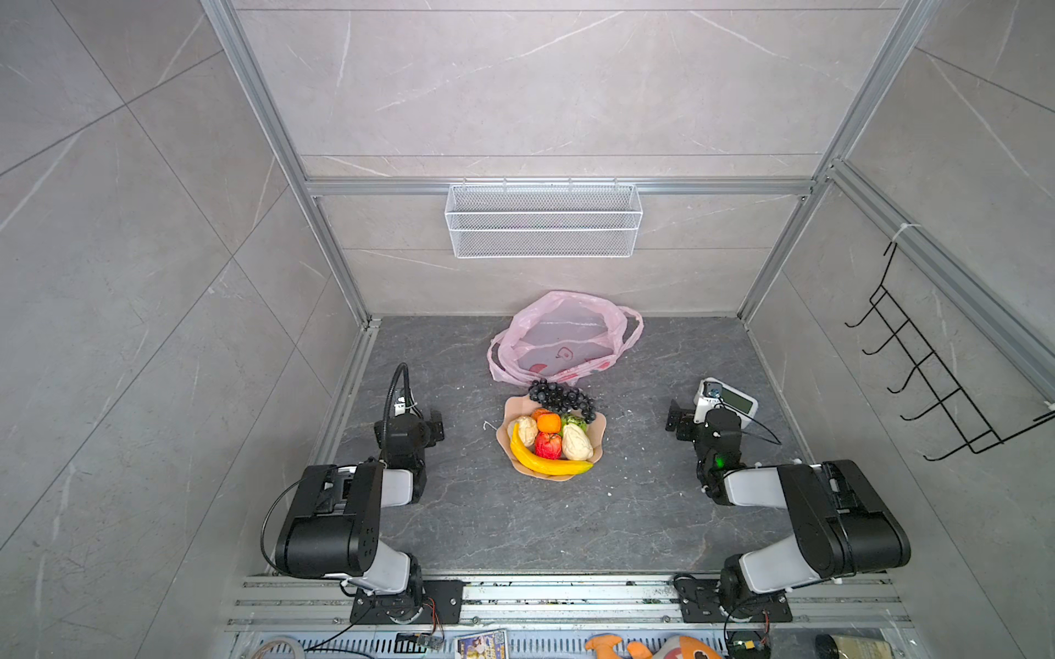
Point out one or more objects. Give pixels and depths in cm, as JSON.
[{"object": "white wire mesh basket", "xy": [487, 226], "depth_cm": 90.1}, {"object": "black wire hook rack", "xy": [949, 392], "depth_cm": 63.8}]
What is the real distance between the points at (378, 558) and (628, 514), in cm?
51.7
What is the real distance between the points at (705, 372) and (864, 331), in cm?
35.6
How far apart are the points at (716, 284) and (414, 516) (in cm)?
101.7
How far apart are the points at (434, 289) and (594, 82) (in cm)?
67.4
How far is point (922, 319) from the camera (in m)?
0.714
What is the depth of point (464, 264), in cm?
112.5
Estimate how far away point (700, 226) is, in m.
1.039
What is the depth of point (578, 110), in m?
0.822
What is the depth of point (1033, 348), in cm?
52.9
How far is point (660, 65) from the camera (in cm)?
76.3
